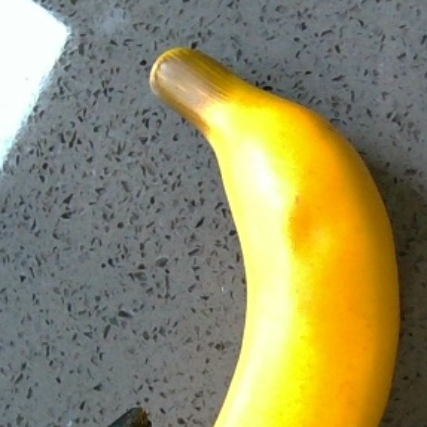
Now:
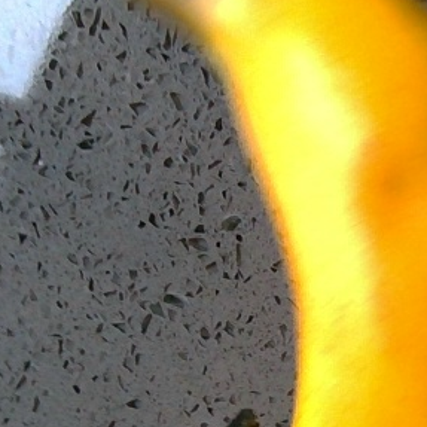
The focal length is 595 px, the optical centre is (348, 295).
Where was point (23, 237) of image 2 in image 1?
[23, 277]
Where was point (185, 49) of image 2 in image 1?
[130, 154]
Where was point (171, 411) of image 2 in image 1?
[124, 390]
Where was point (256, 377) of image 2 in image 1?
[181, 362]
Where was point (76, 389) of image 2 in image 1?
[58, 380]
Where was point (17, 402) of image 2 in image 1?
[16, 392]
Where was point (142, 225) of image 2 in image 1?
[103, 266]
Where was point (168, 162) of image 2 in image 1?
[120, 225]
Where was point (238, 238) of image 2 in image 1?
[166, 271]
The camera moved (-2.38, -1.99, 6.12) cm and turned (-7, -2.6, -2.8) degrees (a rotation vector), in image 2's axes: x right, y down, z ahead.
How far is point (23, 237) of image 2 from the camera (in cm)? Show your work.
Same point in image 1: (23, 277)
Lens distortion: small
With the camera's turn undone = (23, 277) rotated by (7, 2.6, 2.8) degrees = (56, 190)
Disparity in y = 190 - 237 = -47 px
Pixels from centre = 190 - 295 = -105 px
Depth = (focal length * move down - pixels from centre * move ahead) / disparity = (595 * (-1.99) - (-105) * 6.12) / (-47) = (-1184.05 - (-642.6)) / (-47) = -541.45 / (-47) = 11.5 cm
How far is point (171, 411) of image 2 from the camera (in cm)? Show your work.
Same point in image 1: (124, 390)
Lens distortion: small
With the camera's turn undone = (124, 390) rotated by (7, 2.6, 2.8) degrees = (154, 306)
Disparity in y = 306 - 411 = -105 px
Pixels from centre = 306 - 295 = 11 px
Depth = (focal length * move down - pixels from centre * move ahead) / disparity = (595 * (-1.99) - 11 * 6.12) / (-105) = (-1184.05 - 67.32) / (-105) = -1251.37 / (-105) = 11.9 cm
